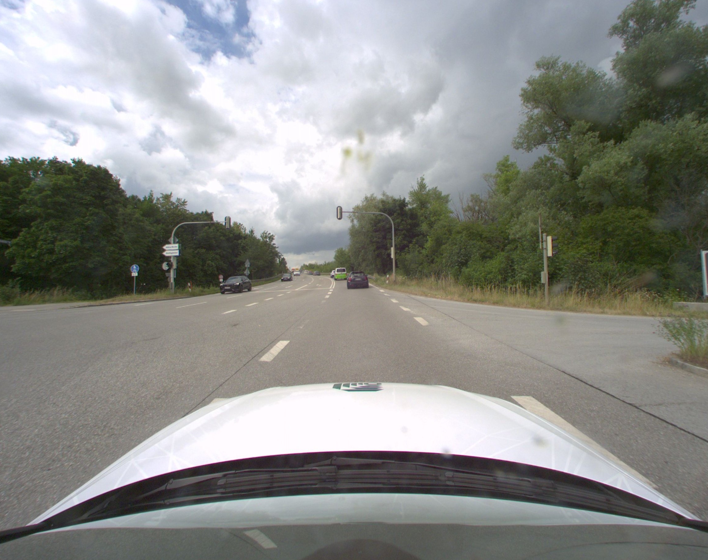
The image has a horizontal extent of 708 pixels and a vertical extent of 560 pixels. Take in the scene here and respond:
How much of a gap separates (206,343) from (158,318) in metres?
5.90

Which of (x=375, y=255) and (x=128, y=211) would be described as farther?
(x=375, y=255)

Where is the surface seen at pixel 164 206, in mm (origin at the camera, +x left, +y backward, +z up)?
(28555, -44598, 10880)

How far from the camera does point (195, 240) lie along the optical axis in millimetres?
47833

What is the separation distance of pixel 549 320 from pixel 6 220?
3866 centimetres

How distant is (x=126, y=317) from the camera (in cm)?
1142

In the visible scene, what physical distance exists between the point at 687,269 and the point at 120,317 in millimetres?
24058

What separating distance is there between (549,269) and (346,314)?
10.9 metres

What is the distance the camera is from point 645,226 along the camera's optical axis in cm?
1330

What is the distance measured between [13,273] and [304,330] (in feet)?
110

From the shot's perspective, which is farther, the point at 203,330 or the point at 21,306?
the point at 21,306

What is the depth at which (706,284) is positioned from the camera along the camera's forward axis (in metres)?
11.7

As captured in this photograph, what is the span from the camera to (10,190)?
2514 centimetres

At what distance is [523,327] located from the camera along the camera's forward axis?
791cm

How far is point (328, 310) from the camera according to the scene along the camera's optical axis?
11.4 meters

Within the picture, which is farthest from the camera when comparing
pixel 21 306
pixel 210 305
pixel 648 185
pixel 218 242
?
pixel 218 242

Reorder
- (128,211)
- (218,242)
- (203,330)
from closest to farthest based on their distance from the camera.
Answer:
(203,330)
(128,211)
(218,242)

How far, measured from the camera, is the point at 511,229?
20.8 meters

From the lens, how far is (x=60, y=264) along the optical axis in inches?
887

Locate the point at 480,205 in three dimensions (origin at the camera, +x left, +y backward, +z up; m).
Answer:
(-18.30, -43.17, 10.68)

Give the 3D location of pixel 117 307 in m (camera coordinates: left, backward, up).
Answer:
(13.02, -16.46, -1.47)

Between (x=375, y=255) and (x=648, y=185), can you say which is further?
(x=375, y=255)

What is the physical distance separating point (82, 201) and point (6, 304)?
8809 millimetres
